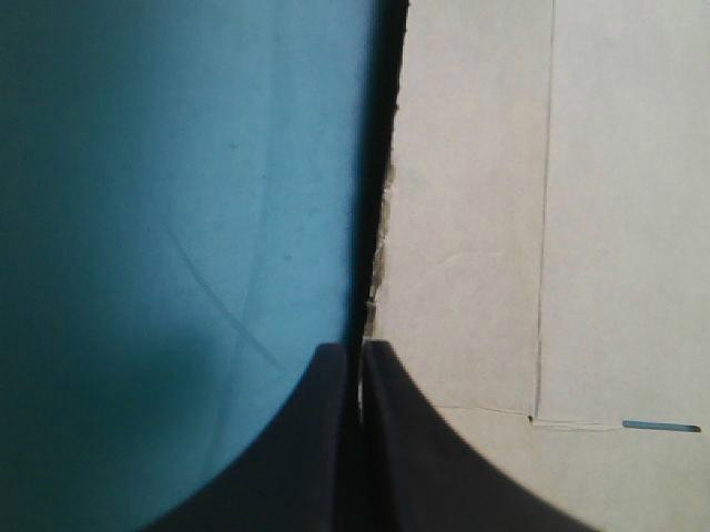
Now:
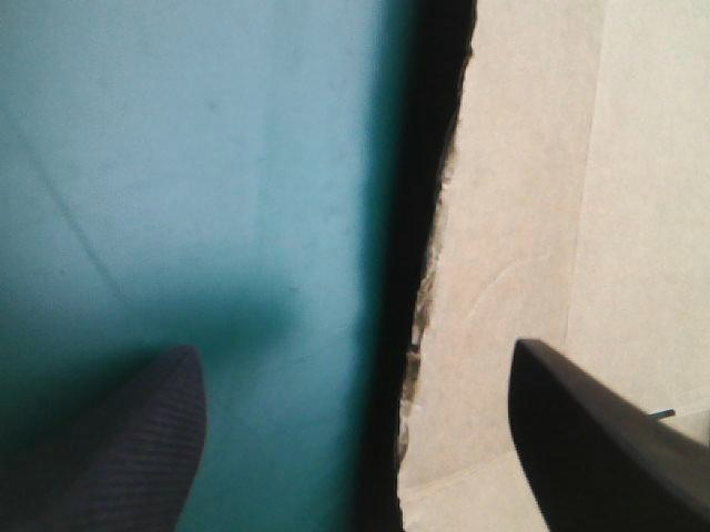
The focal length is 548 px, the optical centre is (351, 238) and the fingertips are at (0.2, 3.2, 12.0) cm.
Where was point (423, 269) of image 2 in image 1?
[376, 246]
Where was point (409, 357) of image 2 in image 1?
[368, 305]
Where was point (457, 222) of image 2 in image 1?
[399, 215]
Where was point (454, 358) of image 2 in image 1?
[407, 312]
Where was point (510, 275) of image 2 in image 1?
[459, 261]
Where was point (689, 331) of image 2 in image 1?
[707, 352]
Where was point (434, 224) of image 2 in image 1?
[380, 215]
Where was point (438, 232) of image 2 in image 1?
[383, 220]
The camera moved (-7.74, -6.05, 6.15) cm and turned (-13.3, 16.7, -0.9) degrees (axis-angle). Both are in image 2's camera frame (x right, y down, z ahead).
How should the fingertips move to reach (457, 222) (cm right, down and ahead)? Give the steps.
In image 1: (399, 215)
Lens distortion: small
With the camera's turn undone = (399, 215) rotated by (13.3, -16.7, 0.9) degrees = (237, 81)
Disparity in x = 237 - 457 = -220 px
Pixels from centre = 237 - 351 = -114 px
Depth = (focal length × move right - pixels from centre × move ahead) / disparity = (548 × (-7.74) - (-114) × 6.15) / (-220) = (-4241.52 - (-701.1)) / (-220) = -3540.42 / (-220) = 16.1 cm
Right of the camera = (x - centre x) × depth / focal length = (457 - 351) × 16.1 / 548 = 3.1 cm
Down from the camera = (y - centre y) × depth / focal length = (222 - 238) × 16.1 / 548 = -0.5 cm
Offset = (right, down, depth) - fingertips = (3.1, -0.5, 16.1) - (0.2, 3.2, 12.0) = (2.9, -3.7, 4.1) cm
Between the fingers? no
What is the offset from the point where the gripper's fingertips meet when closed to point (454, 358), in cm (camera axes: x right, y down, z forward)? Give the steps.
In image 1: (407, 312)
Lens distortion: small
With the camera's turn undone = (407, 312) rotated by (13.3, -16.7, 0.9) degrees = (245, 183)
Disparity in x = 245 - 454 = -209 px
Pixels from centre = 245 - 351 = -106 px
Depth = (focal length × move right - pixels from centre × move ahead) / disparity = (548 × (-7.74) - (-106) × 6.15) / (-209) = (-4241.52 - (-651.9)) / (-209) = -3589.62 / (-209) = 17.2 cm
Right of the camera = (x - centre x) × depth / focal length = (454 - 351) × 17.2 / 548 = 3.2 cm
Down from the camera = (y - centre y) × depth / focal length = (358 - 238) × 17.2 / 548 = 3.8 cm
Offset = (right, down, depth) - fingertips = (3.2, 3.8, 17.2) - (0.2, 3.2, 12.0) = (3.0, 0.6, 5.2) cm
Between the fingers? no
